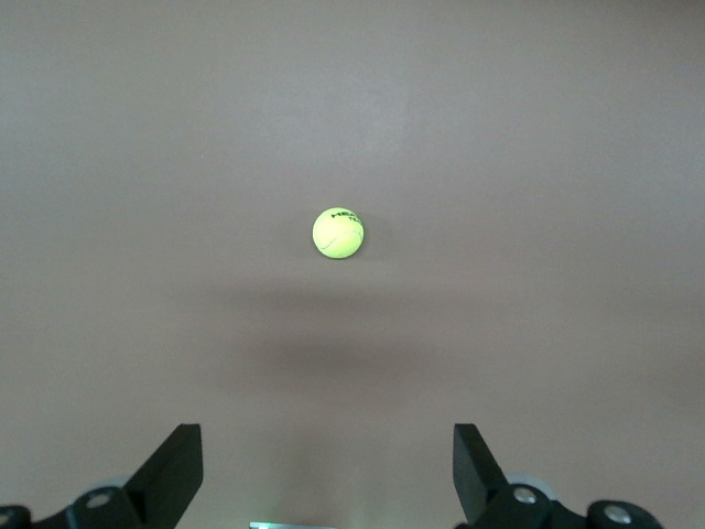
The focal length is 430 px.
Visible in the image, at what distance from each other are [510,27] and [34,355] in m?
0.803

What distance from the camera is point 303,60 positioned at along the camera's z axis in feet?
1.797

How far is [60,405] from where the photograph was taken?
0.637 m

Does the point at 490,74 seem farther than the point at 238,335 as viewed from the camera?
No

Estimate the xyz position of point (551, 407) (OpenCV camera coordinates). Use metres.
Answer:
(0.293, 0.207, 0.636)

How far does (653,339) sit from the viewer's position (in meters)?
0.617

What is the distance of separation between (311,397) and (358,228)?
0.877 ft

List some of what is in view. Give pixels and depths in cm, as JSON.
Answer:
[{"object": "tennis ball", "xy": [338, 233], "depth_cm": 53.2}]

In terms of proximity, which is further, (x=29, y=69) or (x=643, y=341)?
(x=643, y=341)

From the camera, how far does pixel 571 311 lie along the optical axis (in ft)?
1.998

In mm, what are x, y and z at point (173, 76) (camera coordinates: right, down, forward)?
(-238, -251, 552)

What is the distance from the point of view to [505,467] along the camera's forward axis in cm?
65.5

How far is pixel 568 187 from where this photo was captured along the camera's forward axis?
0.577 m

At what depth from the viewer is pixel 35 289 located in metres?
0.604

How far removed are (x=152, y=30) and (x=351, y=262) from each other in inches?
15.55

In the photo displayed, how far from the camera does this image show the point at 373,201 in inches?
22.90

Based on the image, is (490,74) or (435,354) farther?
(435,354)

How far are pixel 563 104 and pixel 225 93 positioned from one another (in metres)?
0.444
